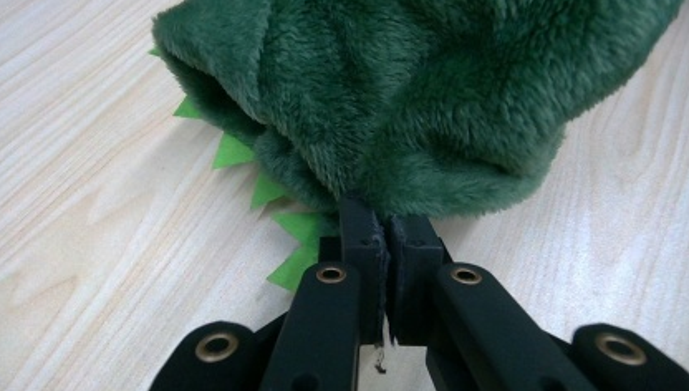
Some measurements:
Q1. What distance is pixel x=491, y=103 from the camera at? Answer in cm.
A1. 7 cm

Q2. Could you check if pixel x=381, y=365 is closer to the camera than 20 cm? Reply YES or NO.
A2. YES

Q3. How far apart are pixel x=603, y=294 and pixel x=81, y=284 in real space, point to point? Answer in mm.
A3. 187 mm

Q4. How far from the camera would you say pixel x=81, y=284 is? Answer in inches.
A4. 5 in

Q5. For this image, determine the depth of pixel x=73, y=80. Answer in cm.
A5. 18 cm

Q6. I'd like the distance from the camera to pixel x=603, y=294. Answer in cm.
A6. 12 cm

